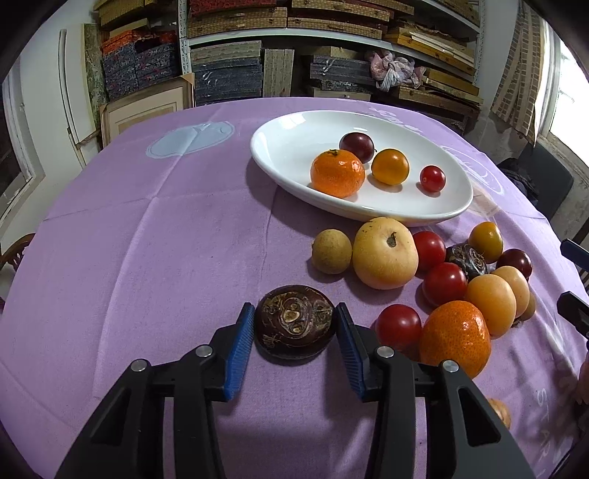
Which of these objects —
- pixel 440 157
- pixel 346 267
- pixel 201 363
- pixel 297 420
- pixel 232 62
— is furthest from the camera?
pixel 232 62

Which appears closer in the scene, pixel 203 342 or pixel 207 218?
pixel 203 342

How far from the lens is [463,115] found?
3.432 feet

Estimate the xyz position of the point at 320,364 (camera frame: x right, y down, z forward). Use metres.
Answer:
(0.014, 0.063, 0.114)

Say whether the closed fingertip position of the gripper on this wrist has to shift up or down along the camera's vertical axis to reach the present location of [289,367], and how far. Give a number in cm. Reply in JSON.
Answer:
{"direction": "down", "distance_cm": 2.9}

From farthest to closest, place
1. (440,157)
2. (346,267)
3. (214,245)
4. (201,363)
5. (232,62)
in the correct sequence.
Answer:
(232,62) → (440,157) → (214,245) → (346,267) → (201,363)

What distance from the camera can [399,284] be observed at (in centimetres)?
12.7

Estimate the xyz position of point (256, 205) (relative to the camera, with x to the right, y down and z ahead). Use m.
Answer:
(-0.035, -0.040, 0.199)

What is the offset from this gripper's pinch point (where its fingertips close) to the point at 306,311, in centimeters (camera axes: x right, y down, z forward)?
(0.6, -0.5, -2.2)

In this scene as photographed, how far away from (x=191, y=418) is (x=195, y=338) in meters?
0.082

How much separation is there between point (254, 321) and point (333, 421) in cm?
6.9

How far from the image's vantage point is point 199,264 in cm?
15.5

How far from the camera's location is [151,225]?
0.592ft

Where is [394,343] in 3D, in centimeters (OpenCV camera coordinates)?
(5.2, 4.9, 10.5)

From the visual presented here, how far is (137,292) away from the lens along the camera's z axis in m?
0.136

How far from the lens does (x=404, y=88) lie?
930 mm

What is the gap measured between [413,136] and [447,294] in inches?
10.53

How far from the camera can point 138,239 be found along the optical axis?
16.9 cm

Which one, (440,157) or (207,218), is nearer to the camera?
(207,218)

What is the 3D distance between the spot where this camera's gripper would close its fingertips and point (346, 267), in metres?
0.042

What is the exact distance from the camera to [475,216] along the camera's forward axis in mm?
213

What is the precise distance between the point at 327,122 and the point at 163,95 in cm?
114.1

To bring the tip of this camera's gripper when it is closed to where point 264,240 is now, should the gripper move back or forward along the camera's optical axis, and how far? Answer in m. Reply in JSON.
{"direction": "forward", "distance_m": 0.041}

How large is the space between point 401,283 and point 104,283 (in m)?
0.224

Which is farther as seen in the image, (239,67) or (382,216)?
(239,67)

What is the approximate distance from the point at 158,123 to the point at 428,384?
648 mm

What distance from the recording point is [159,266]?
152mm
